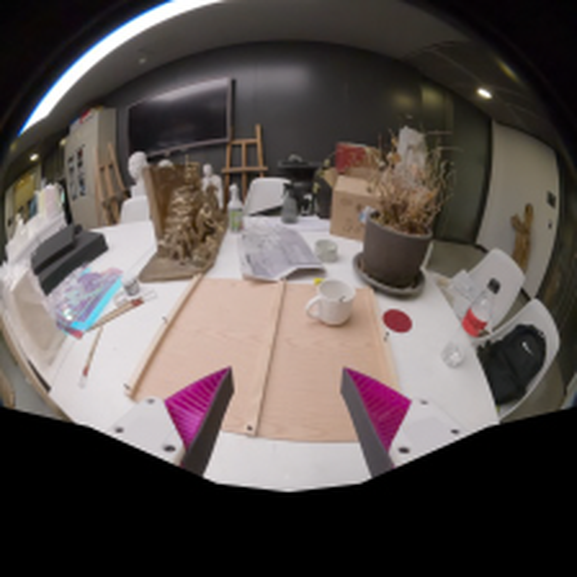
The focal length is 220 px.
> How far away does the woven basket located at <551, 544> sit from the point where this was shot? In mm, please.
I can't answer that: there isn't a woven basket in the photo.
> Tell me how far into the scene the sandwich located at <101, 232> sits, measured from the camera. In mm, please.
I'd need a view that shows the sandwich, and this one doesn't.
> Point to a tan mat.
<253, 343>
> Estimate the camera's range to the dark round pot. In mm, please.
About 583 mm from the camera.
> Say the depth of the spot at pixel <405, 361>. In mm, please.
I'd estimate 454 mm.
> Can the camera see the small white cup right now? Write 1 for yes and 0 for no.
1
